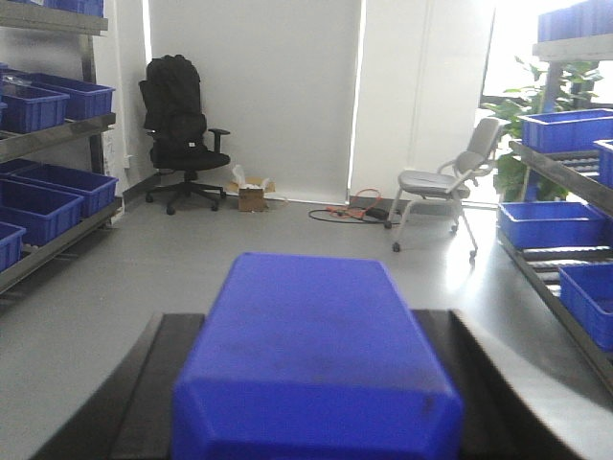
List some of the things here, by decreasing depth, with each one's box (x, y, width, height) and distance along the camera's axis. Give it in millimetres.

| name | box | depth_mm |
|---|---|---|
| brown cardboard box | [226, 177, 49, 35] | 3552 |
| black office chair | [139, 55, 91, 160] | 3452 |
| black backpack | [139, 55, 68, 96] | 3439 |
| gray folding chair | [385, 117, 123, 144] | 2887 |
| blue plastic bin | [11, 164, 107, 54] | 2643 |
| blue plastic bin | [20, 73, 94, 47] | 2507 |
| blue plastic bin | [0, 179, 83, 67] | 2483 |
| blue plastic bin | [1, 83, 68, 50] | 1994 |
| blue plastic bin | [0, 222, 26, 49] | 1946 |
| metal shelf rack | [0, 0, 122, 292] | 1933 |
| metal shelf rack | [499, 34, 114, 361] | 1913 |
| blue plastic bin | [594, 140, 19, 48] | 1675 |

